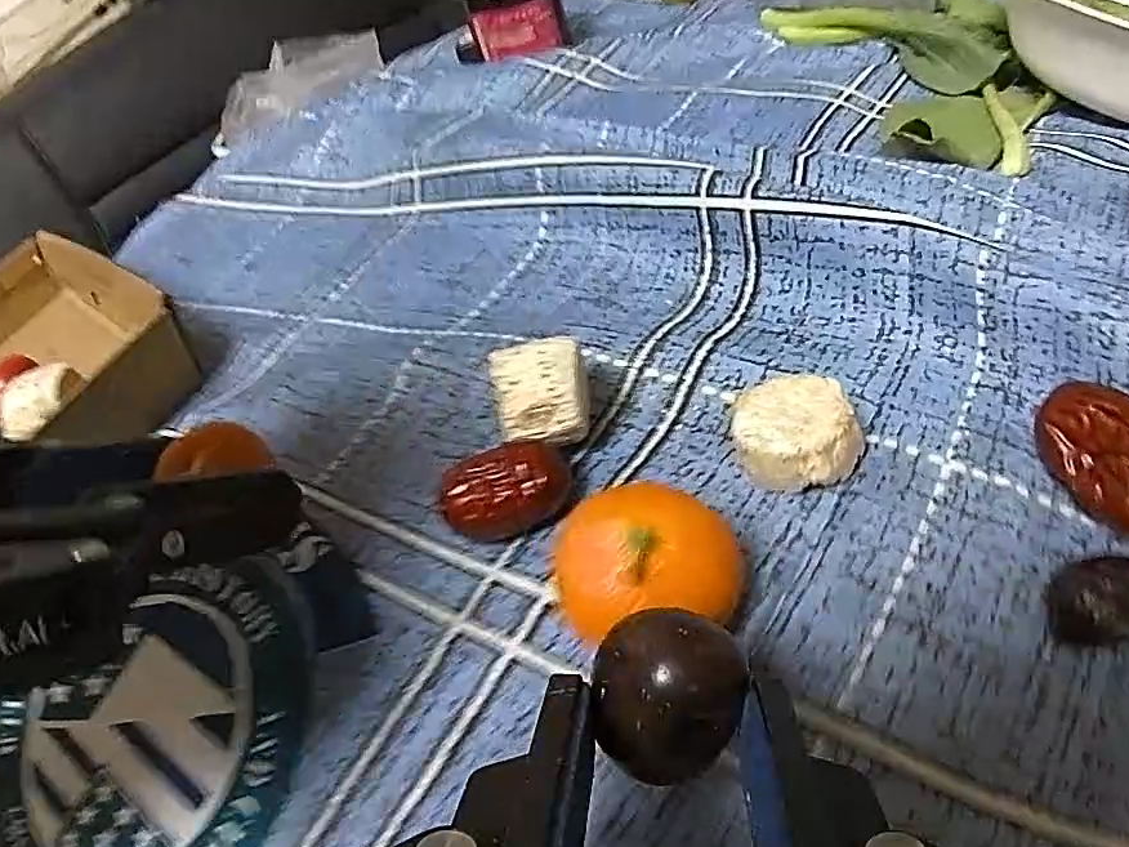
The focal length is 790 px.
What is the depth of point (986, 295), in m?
0.185
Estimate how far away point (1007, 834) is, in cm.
12.1
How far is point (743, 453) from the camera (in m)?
0.176
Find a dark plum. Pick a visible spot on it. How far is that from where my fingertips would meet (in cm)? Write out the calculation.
Where the fingertips would meet: pixel (663, 709), depth ≈ 12.9 cm
Dark plum: pixel (669, 694), depth ≈ 11.0 cm
Ahead = object depth - fingertip depth = 11.0 - 12.9 = -1.9 cm
Right of the fingertips ≈ 0.1 cm
Down from the fingertips ≈ -0.8 cm
Total distance = sqrt(ahead^2 + right^2 + down^2) = sqrt((-1.9)^2 + 0.1^2 + (-0.8)^2) = 2.1 cm
